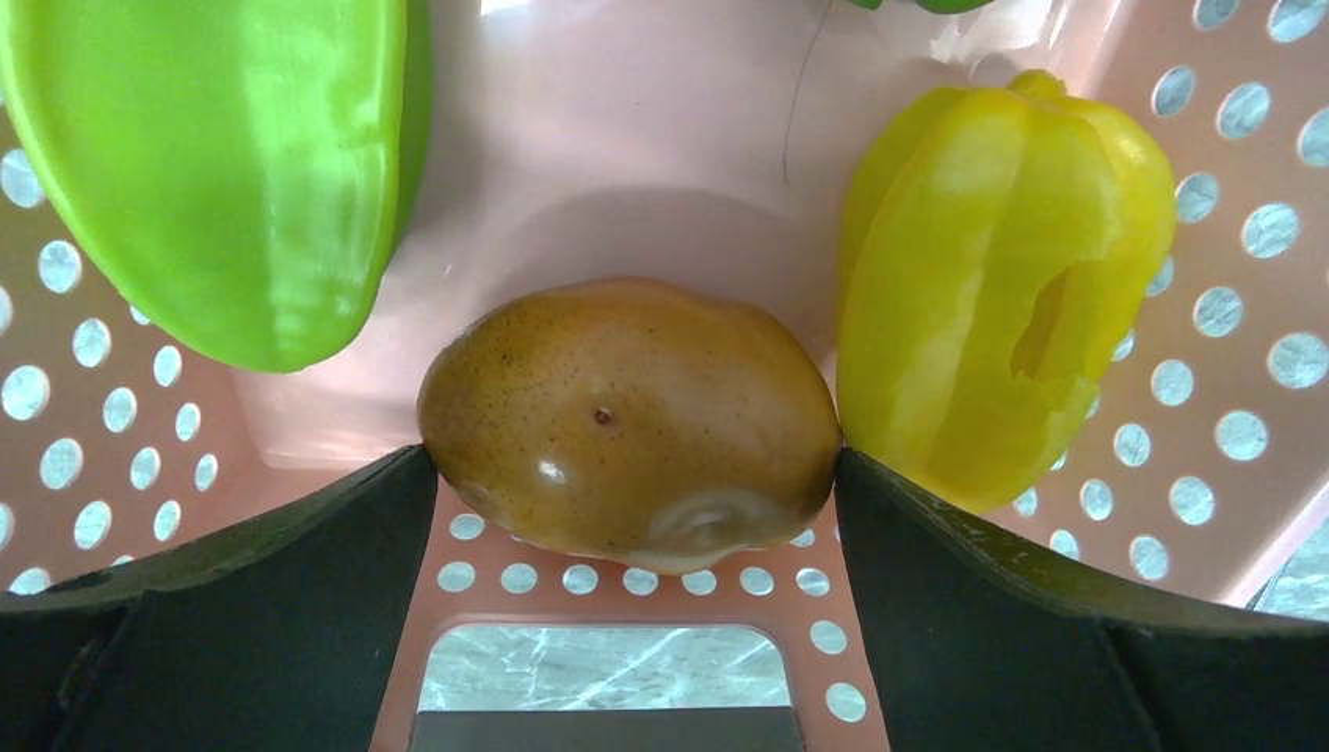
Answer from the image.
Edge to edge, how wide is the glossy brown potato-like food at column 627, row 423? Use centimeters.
5.6 cm

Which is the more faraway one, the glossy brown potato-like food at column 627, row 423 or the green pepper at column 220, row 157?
the glossy brown potato-like food

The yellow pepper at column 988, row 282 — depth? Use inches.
4.4 in

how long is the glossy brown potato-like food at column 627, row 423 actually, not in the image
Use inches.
3.4 in

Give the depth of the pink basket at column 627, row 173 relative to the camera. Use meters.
0.146 m

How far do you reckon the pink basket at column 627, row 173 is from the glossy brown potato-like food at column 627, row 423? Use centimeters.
5.7 cm

